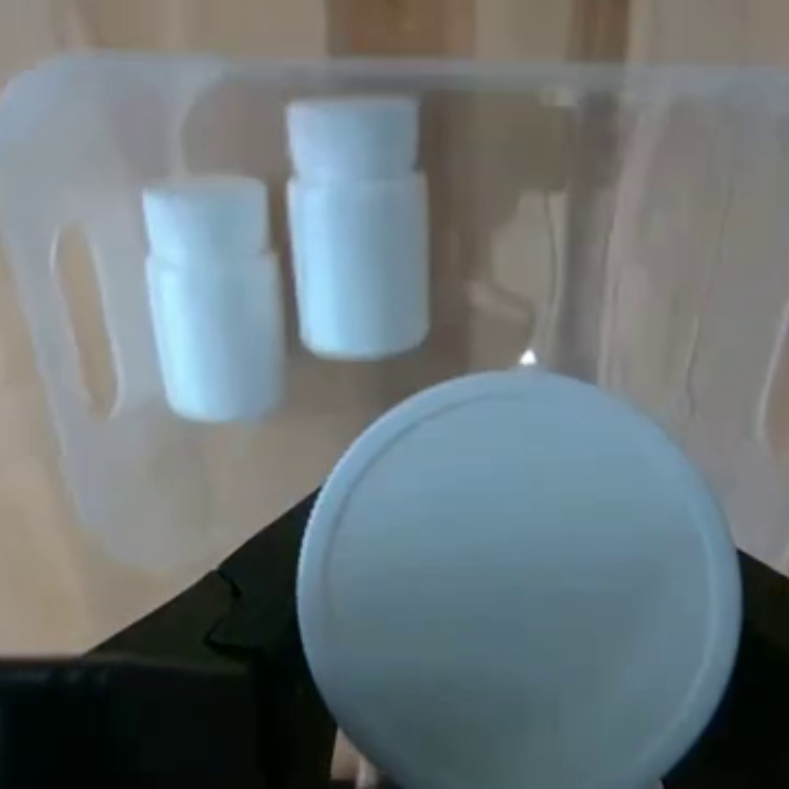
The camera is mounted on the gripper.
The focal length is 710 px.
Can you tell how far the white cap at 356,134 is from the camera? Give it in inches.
7.2 inches.
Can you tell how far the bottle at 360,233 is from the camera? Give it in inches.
7.5 inches.
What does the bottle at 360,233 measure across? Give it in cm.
3.8 centimeters.
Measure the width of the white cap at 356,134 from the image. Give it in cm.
2.1 centimeters.
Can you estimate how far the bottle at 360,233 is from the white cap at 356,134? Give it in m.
0.025 meters.
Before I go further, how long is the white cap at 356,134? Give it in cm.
3.4 centimeters.
